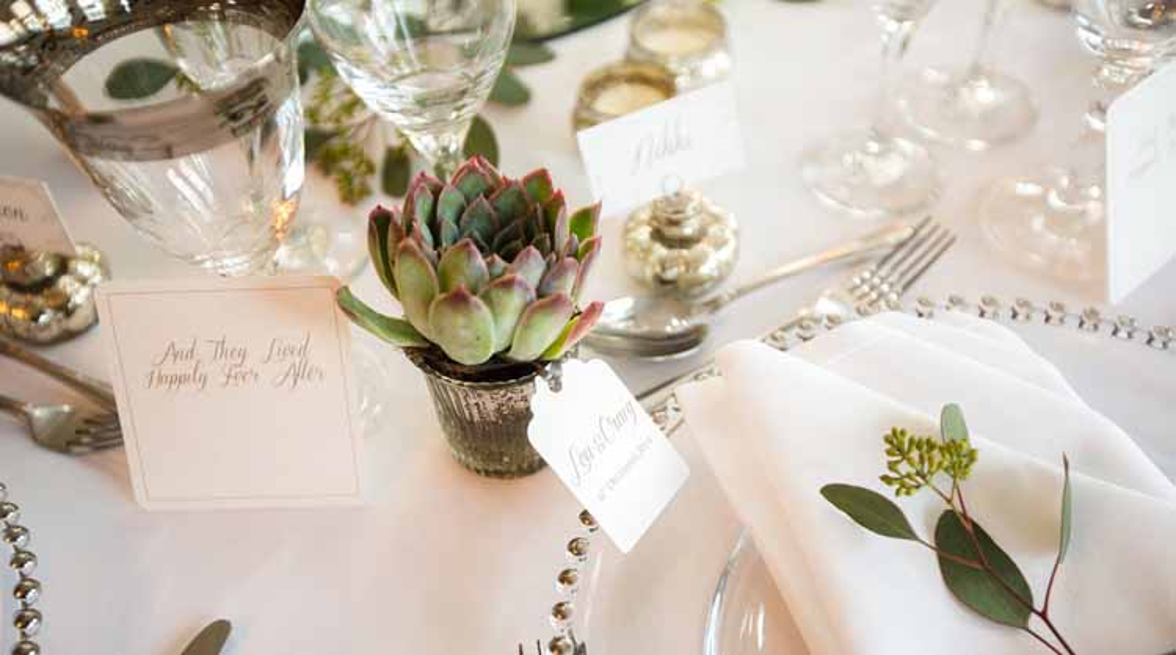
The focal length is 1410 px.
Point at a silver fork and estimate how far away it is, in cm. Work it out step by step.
Pixel: (831, 307)
Endpoints: (649, 414), (954, 235)
Apparent size = sqrt((954 - 649)^2 + (414 - 235)^2) = 354 px
Physical size ≈ 17.3 cm
Depth = focal length * physical size / apparent size = 1410 * 17.3 / 354 = 68.9 cm
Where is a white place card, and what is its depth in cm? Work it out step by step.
Pixel: (232, 390)
Endpoints: (98, 300), (358, 475)
Apparent size = sqrt((358 - 98)^2 + (475 - 300)^2) = 313 px
Physical size ≈ 13.0 cm
Depth = focal length * physical size / apparent size = 1410 * 13.0 / 313 = 58.6 cm
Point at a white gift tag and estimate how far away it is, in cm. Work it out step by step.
Pixel: (606, 450)
Endpoints: (563, 367), (653, 522)
Apparent size = sqrt((653 - 563)^2 + (522 - 367)^2) = 179 px
Physical size ≈ 7.0 cm
Depth = focal length * physical size / apparent size = 1410 * 7.0 / 179 = 55.1 cm
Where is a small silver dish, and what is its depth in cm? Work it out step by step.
Pixel: (621, 91)
Endpoints: (573, 115), (671, 74)
Apparent size = sqrt((671 - 573)^2 + (115 - 74)^2) = 106 px
Physical size ≈ 5.8 cm
Depth = focal length * physical size / apparent size = 1410 * 5.8 / 106 = 77.2 cm
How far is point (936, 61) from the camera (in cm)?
86.1
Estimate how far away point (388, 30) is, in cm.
66.6
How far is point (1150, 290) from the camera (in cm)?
68.5
